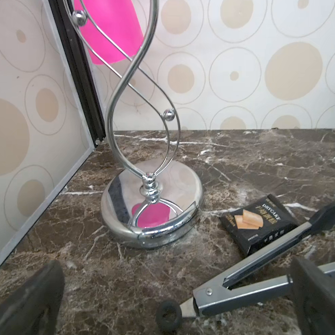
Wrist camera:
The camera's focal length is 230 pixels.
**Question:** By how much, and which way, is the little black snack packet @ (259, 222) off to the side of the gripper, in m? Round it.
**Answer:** Around 0.10m right.

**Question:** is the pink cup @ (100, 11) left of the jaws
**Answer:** yes

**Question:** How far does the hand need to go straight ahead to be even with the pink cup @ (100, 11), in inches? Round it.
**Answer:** The pink cup @ (100, 11): 10in.

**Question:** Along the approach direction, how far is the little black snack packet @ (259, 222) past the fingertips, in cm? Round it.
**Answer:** About 13cm.

